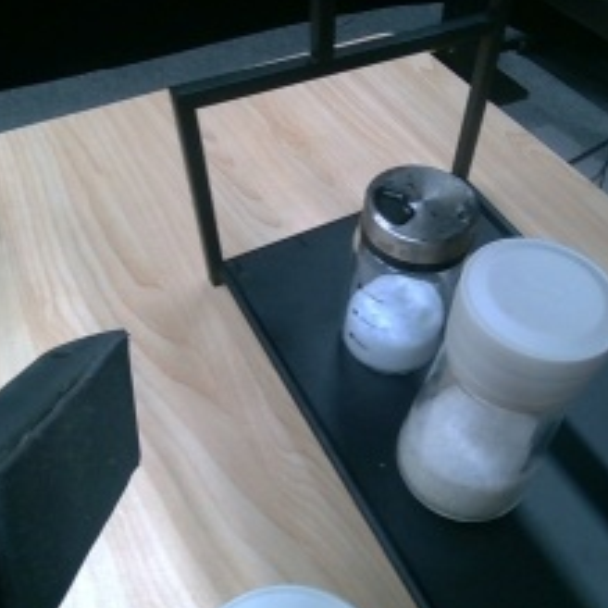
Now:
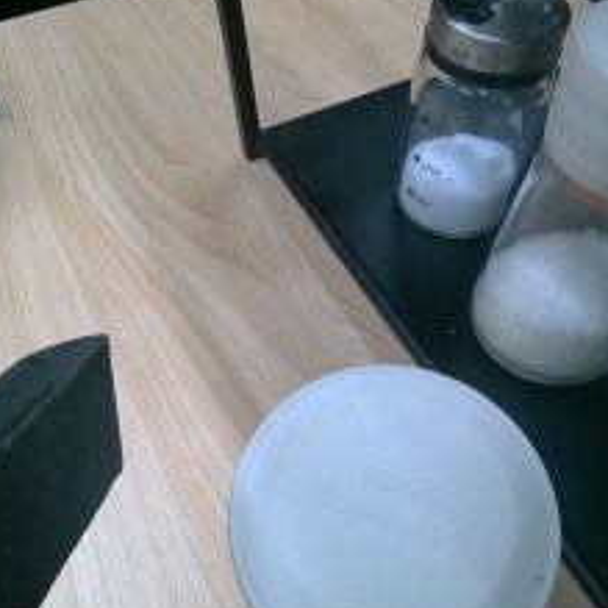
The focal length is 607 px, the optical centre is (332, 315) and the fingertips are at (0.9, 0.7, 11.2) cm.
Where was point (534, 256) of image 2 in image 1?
[448, 412]
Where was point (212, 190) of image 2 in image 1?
[179, 314]
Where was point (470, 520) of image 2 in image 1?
out of view
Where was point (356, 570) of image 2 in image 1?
out of view
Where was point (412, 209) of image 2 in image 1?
[353, 348]
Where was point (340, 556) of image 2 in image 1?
out of view
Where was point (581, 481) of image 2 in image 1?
out of view
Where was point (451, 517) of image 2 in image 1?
out of view
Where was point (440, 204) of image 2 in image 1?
[376, 348]
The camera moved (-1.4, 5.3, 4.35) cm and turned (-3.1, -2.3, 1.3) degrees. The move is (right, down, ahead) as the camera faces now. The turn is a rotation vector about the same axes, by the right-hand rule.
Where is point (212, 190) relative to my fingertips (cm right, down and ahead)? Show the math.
Same point in image 1: (179, 314)
Lens distortion: small
With the camera's turn undone = (179, 314) rotated by (3.1, 2.3, -1.3) degrees = (204, 284)
Disparity in y = 284 - 190 = 94 px
Pixels from centre = 284 - 315 = -31 px
Depth = (focal length * move down - pixels from centre * move ahead) / disparity = (607 * 5.3 - (-31) * 4.35) / 94 = (3217.1 - (-134.85)) / 94 = 3351.95 / 94 = 35.7 cm
Right of the camera = (x - centre x) * depth / focal length = (212 - 332) * 35.7 / 607 = -7.1 cm
Down from the camera = (y - centre y) * depth / focal length = (190 - 315) * 35.7 / 607 = -7.4 cm
From the fingertips = (right, down, depth) - fingertips = (-7.1, -7.4, 35.7) - (0.9, 0.7, 11.2) = (-8.0, -8.1, 24.5) cm
Would closing now pinch that exact spot? no
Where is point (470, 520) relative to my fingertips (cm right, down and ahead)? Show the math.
Same point in image 1: out of view, so can't triangulate
Estimated depth ≈ 10.1 cm
Right of the camera = (x - centre x) * depth / focal length = (470 - 332) * 10.1 / 607 = 2.3 cm
Down from the camera = (y - centre y) * depth / focal length = (520 - 315) * 10.1 / 607 = 3.4 cm
From the fingertips = (right, down, depth) - fingertips = (2.3, 3.4, 10.1) - (0.9, 0.7, 11.2) = (1.4, 2.7, -1.1) cm
Would closing now pinch that exact spot? no
